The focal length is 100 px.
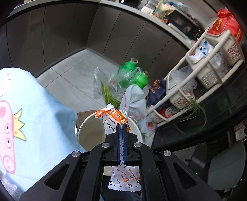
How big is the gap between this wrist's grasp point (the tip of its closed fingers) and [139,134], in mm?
184

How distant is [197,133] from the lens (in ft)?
1.410

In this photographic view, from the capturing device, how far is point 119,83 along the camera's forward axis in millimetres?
791

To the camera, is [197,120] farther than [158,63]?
No

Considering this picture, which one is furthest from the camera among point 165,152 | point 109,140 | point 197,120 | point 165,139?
point 165,139

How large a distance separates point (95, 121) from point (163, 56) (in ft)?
3.159

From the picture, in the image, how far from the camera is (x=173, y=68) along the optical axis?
2.383 ft

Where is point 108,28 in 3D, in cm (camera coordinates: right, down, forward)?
(-14.5, -89.7, 85.4)

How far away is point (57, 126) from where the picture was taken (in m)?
0.131

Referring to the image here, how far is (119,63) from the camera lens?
1.168 m

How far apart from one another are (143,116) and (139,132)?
1.842 ft

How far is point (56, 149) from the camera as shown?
111mm

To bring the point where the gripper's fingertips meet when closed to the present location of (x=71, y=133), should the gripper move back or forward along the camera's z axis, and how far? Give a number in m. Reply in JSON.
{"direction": "forward", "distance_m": 0.034}

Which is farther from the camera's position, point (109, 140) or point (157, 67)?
point (157, 67)

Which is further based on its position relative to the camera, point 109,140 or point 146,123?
point 146,123

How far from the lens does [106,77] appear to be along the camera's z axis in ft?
2.818

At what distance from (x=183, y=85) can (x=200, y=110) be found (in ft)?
0.715

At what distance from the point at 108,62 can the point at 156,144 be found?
115.2 cm

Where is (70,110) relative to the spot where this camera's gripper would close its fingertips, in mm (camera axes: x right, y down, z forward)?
(-113, -20, 60)

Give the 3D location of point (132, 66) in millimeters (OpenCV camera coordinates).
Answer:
(100, -329, 787)

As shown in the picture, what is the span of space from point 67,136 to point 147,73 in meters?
0.741

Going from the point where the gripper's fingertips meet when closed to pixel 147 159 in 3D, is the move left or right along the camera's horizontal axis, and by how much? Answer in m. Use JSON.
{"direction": "right", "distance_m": 0.020}

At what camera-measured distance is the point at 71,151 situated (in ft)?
0.406

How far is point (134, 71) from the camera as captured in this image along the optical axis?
0.744 metres

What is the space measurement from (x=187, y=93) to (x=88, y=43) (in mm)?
1355

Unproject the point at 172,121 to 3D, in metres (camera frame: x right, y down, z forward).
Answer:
(0.473, 0.159, 0.781)

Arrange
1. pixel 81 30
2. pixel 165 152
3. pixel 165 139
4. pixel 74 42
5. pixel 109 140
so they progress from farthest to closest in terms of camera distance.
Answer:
1. pixel 74 42
2. pixel 81 30
3. pixel 165 139
4. pixel 109 140
5. pixel 165 152
